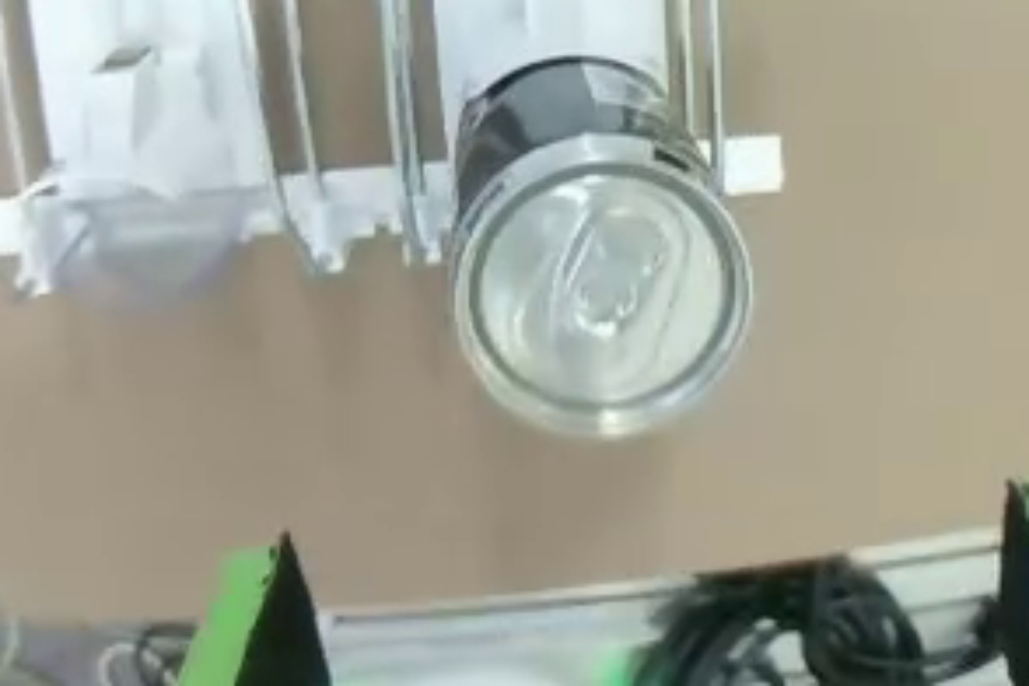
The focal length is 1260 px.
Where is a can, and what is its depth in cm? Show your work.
Location: (603, 274)
Endpoints: (449, 246), (743, 246)
Size in pixels = 743 - 449 = 294 px
True size ~ 5.3 cm
Depth = focal length * true size / size in pixels = 1260 * 5.3 / 294 = 22.7 cm
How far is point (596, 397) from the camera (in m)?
0.231
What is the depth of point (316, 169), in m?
0.356
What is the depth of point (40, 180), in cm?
34.4
